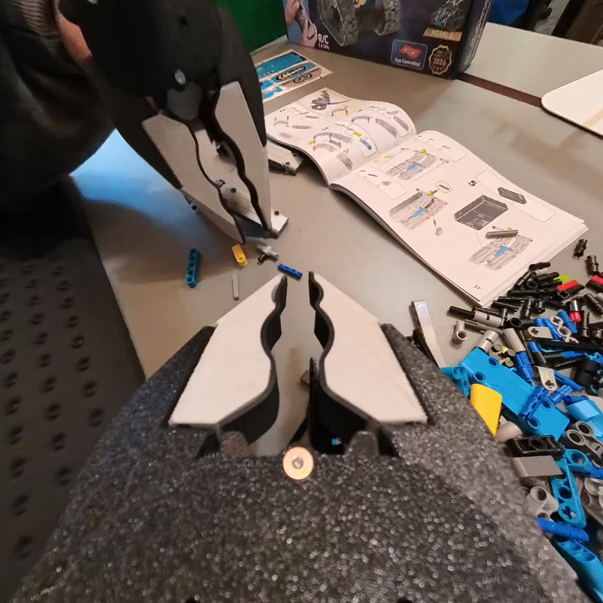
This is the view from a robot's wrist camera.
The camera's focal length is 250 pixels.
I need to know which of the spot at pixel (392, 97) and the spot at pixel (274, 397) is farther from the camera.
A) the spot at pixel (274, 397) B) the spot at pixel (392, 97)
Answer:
B
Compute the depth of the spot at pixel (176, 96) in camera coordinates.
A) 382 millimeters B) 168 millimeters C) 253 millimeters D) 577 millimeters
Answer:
B
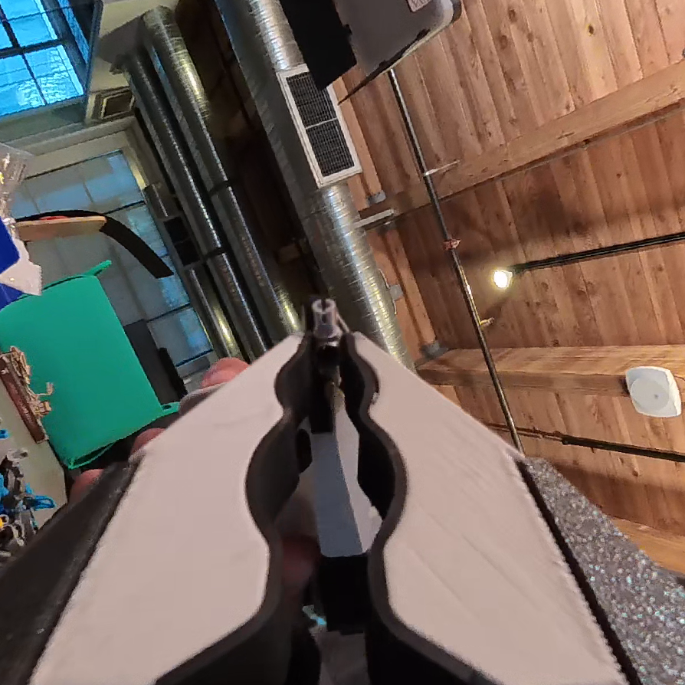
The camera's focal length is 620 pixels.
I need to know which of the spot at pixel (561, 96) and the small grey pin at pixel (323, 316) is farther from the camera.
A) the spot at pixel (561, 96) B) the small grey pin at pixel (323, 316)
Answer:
A
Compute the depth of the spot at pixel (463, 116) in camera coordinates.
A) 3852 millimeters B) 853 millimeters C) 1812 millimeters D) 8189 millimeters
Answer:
A
